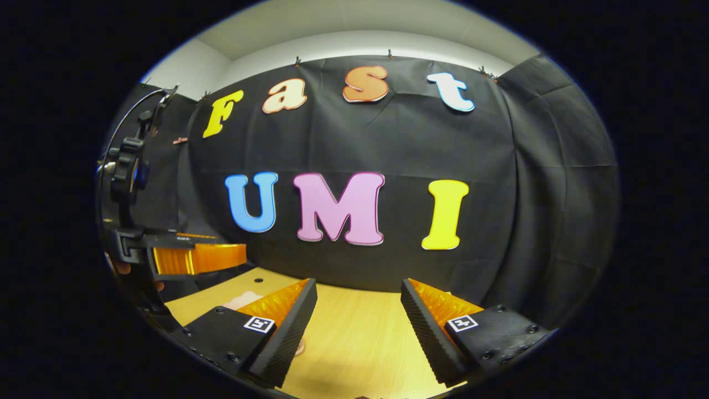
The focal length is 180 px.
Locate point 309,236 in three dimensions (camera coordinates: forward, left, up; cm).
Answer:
(71.8, 19.6, -15.2)

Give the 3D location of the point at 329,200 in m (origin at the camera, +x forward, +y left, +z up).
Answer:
(0.671, 0.101, 0.018)

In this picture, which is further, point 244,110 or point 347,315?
point 244,110

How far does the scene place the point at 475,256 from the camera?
2.008 ft

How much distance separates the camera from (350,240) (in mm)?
688

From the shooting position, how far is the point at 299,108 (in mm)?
649

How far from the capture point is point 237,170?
72.0cm

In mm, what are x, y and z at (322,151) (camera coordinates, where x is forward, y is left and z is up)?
(656, 131, 235)

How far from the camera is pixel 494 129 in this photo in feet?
1.677

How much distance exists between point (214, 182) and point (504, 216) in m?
1.464

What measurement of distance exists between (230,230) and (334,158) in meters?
0.737

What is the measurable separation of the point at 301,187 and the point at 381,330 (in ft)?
2.312

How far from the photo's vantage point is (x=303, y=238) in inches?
28.59

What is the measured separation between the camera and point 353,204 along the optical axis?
25.91 inches

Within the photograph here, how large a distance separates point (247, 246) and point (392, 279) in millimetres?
777

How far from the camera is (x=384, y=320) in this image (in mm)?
544

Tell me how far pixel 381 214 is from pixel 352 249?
0.203 meters

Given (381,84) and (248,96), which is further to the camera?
(248,96)

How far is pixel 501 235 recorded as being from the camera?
574 millimetres

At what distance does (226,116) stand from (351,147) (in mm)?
806
